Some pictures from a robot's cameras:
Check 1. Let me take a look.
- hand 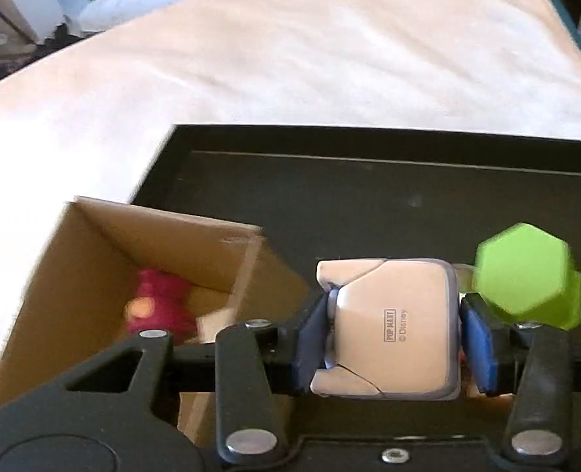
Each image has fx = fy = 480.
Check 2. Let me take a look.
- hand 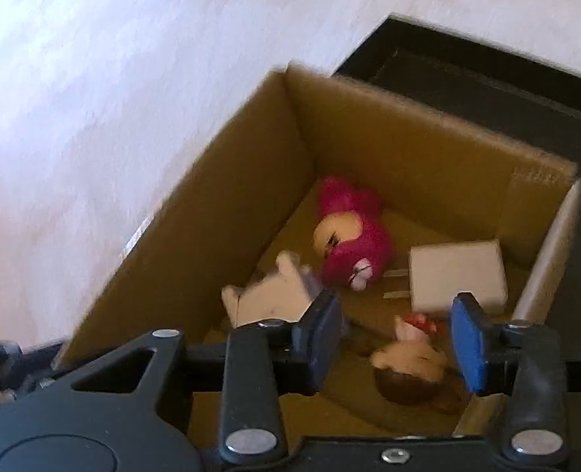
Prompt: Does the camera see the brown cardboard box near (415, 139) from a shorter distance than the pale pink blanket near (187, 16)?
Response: Yep.

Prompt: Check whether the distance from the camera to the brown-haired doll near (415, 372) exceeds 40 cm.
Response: Nope.

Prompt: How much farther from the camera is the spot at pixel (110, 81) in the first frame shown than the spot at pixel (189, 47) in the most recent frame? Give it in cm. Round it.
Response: 14 cm.

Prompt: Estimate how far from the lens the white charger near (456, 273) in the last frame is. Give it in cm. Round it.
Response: 22 cm.

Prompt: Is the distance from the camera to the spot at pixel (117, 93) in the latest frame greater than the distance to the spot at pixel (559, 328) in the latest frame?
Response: Yep.

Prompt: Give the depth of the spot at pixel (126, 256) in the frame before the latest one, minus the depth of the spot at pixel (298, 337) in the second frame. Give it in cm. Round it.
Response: 23 cm.

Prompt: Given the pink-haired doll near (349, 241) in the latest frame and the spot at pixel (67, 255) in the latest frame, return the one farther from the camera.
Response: The spot at pixel (67, 255) in the latest frame.

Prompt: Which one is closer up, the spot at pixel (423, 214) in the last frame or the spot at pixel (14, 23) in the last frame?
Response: The spot at pixel (423, 214) in the last frame.

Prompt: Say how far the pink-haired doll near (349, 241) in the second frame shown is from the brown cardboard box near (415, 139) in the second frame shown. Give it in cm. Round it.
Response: 6 cm.

